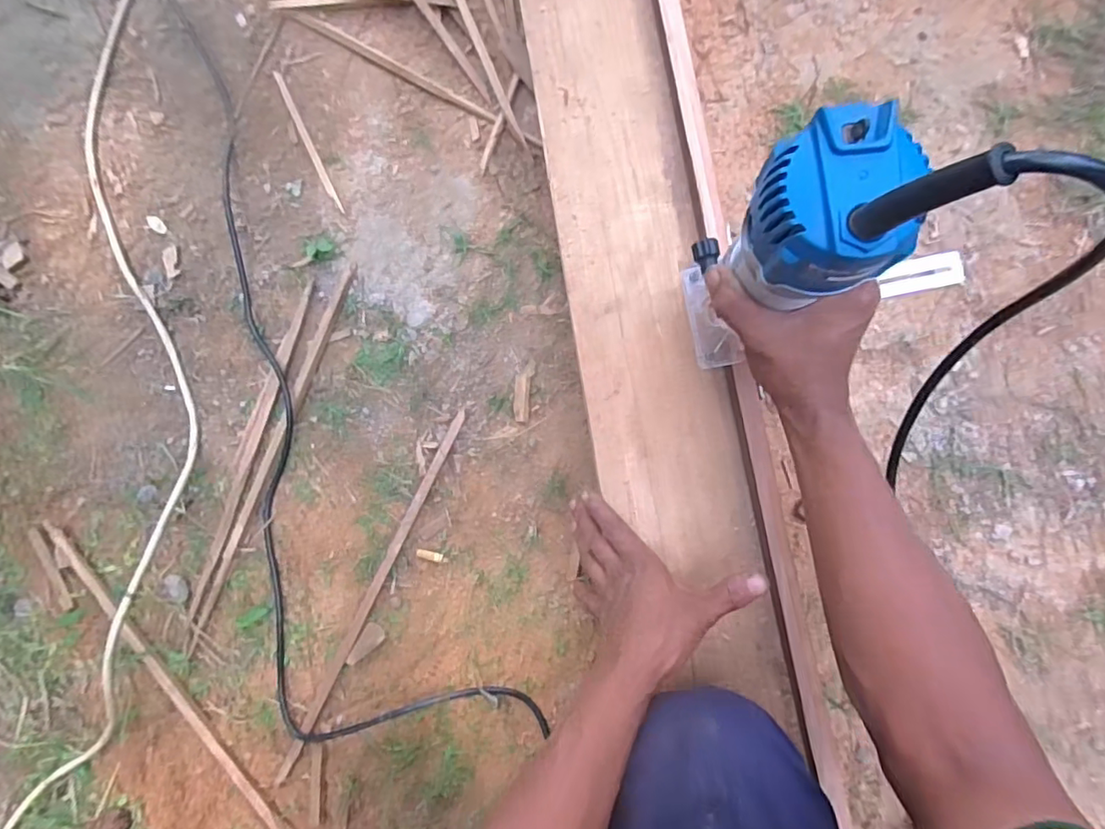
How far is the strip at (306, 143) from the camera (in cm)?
67.5
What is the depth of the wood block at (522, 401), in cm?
61.3
